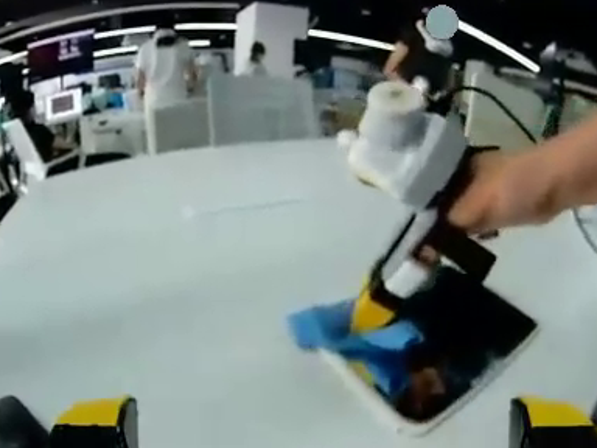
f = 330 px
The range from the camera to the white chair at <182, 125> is 164cm.
